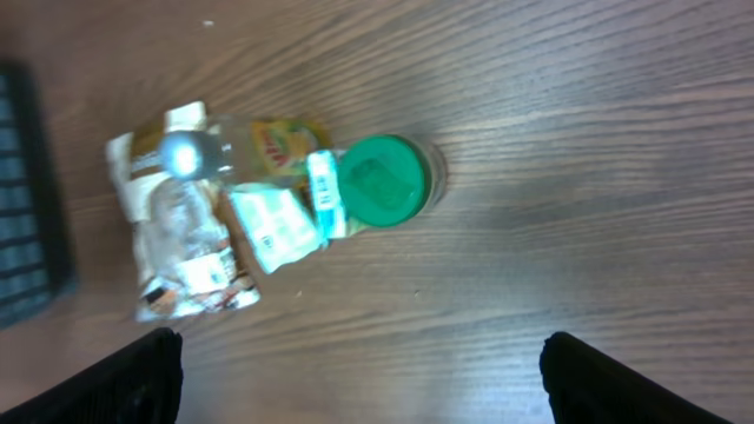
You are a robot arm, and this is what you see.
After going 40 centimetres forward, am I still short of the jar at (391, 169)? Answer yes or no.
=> no
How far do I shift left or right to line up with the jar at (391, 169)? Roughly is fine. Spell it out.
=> one centimetre right
